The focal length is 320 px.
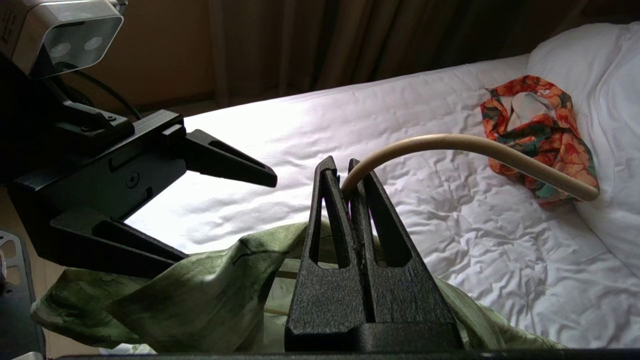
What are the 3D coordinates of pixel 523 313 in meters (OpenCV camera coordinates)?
(0.397, 0.259, 0.625)

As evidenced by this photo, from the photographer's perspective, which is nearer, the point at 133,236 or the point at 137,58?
the point at 133,236

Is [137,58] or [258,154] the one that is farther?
[137,58]

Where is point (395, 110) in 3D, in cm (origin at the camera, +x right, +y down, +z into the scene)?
(20.8, -19.8, 90.3)

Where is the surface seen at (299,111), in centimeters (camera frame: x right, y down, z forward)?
(-5.5, -18.3, 84.2)

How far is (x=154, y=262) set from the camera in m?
0.150

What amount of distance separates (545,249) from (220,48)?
1280 millimetres

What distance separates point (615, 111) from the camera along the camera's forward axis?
0.792 meters

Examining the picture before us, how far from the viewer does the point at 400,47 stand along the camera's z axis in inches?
61.63

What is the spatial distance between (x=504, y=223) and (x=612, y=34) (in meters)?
0.712

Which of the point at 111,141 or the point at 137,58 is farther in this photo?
the point at 137,58

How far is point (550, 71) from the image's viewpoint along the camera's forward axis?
0.993m

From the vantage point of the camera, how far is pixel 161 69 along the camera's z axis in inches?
52.77

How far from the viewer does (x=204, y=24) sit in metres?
1.249

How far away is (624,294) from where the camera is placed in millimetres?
686

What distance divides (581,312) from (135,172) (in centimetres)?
82.8

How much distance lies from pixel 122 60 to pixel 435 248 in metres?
1.321

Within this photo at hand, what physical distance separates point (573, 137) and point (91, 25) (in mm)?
991

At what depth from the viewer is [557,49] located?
1.029 meters

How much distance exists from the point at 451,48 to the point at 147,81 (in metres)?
1.579

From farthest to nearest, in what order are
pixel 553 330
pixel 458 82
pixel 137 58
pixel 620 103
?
pixel 137 58, pixel 458 82, pixel 620 103, pixel 553 330

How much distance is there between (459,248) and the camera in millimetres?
691

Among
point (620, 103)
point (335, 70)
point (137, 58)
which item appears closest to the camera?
point (620, 103)
